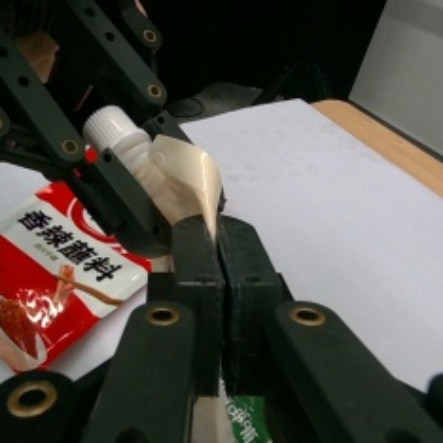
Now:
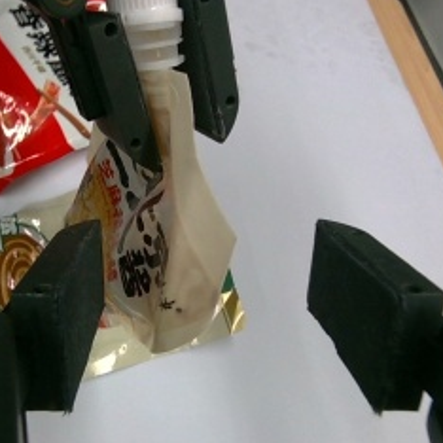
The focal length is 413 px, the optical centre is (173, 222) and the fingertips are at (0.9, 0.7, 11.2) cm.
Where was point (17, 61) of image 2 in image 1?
[32, 257]
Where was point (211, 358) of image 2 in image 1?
out of view
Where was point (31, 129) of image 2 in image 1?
[55, 311]
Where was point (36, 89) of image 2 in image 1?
[53, 276]
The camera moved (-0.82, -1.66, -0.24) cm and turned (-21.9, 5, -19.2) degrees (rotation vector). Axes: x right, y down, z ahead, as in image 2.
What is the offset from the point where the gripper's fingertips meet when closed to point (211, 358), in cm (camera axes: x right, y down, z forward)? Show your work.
Match in image 1: out of view, so can't triangulate
Estimated depth ≈ 27.6 cm
Right of the camera = (x - centre x) * depth / focal length = (211 - 173) * 27.6 / 413 = 2.5 cm
Down from the camera = (y - centre y) * depth / focal length = (358 - 222) * 27.6 / 413 = 9.1 cm
From the fingertips = (right, down, depth) - fingertips = (2.5, 9.1, 27.6) - (0.9, 0.7, 11.2) = (1.6, 8.4, 16.4) cm
If I closed now, would that point be between the fingertips? no
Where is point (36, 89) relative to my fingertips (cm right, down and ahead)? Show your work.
Match in image 1: (53, 276)
Lens distortion: small
Corrected for the turn = (53, 276) rotated by (21.9, -5, 19.2) degrees = (22, 65)
Shift in y = 65 - 89 = -24 px
Pixels from centre = 65 - 222 = -157 px
Depth = (focal length * move down - pixels from centre * move ahead) / shift = (413 * (-1.66) - (-157) * (-0.24)) / (-24) = (-685.58 - 37.68) / (-24) = -723.26 / (-24) = 30.1 cm
Right of the camera = (x - centre x) * depth / focal length = (36 - 173) * 30.1 / 413 = -10.0 cm
Down from the camera = (y - centre y) * depth / focal length = (89 - 222) * 30.1 / 413 = -9.7 cm
From the fingertips = (right, down, depth) - fingertips = (-10.0, -9.7, 30.1) - (0.9, 0.7, 11.2) = (-10.9, -10.4, 18.9) cm
If I closed now, would that point be between the fingertips? no
